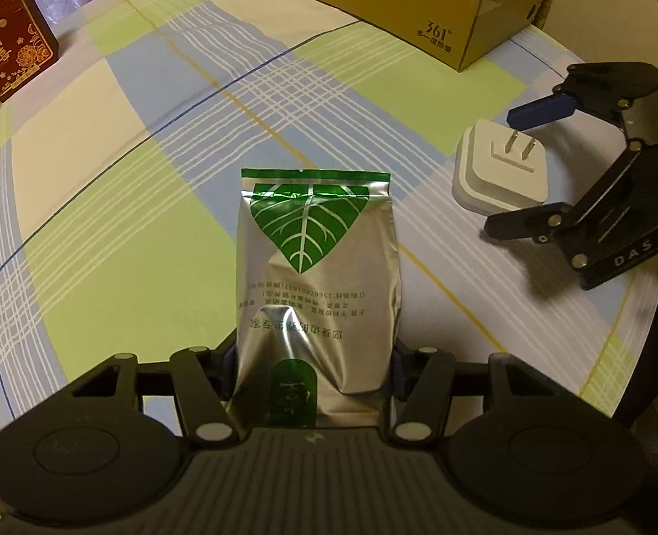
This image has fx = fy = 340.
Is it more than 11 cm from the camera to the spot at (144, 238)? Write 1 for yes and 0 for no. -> 1
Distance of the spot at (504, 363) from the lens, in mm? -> 84 mm.
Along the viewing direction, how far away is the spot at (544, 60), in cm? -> 27.1 cm.
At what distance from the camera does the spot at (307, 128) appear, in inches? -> 8.9 in.
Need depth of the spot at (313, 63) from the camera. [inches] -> 9.9 in.
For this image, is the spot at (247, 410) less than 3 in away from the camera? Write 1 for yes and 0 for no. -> 0
